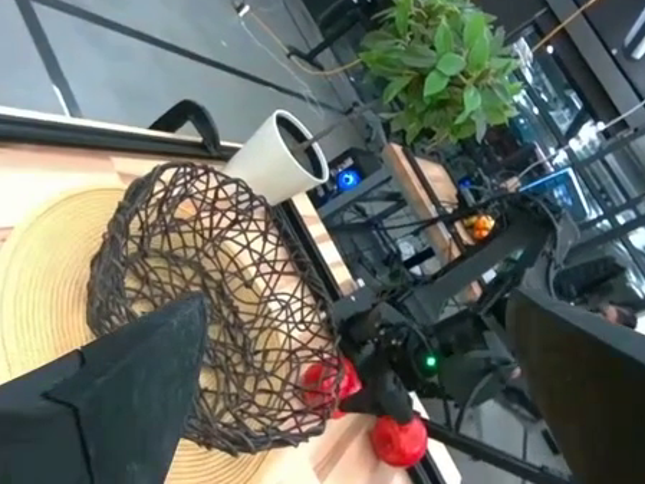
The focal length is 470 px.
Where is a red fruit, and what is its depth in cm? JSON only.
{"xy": [398, 440], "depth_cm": 69.0}
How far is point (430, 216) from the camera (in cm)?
204.0
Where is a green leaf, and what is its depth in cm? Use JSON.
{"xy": [451, 62], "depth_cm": 54.4}
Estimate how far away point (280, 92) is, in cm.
406.6
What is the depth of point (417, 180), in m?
2.15
